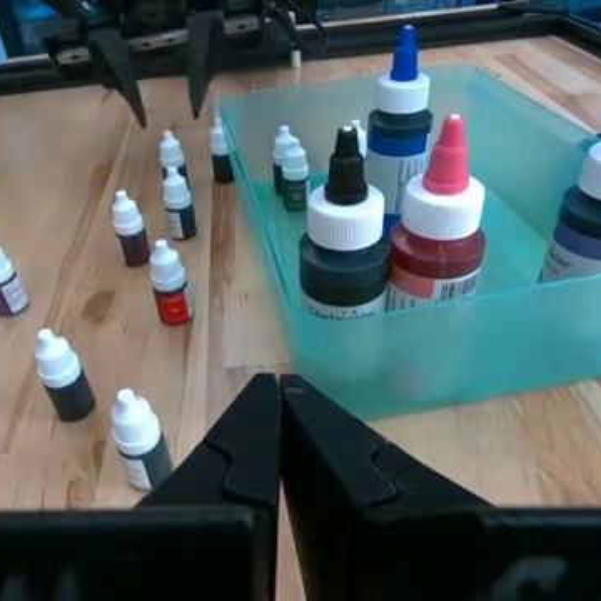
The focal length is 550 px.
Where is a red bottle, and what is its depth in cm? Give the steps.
Location: (439, 239)
Edge pixels: (402, 211), (479, 215)
Apparent span = √((479 − 402)² + (215 − 211)²) = 77 px
Physical span ≈ 2.6 cm
Depth = focal length × physical span ÷ apparent span = 550 × 2.6 ÷ 77 = 18.6 cm
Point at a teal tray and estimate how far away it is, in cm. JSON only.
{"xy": [535, 334], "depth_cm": 20.8}
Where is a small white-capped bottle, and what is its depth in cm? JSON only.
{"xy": [0, 281], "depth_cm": 30.6}
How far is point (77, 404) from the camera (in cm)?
24.5
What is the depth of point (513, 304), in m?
0.193
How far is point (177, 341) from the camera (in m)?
0.287
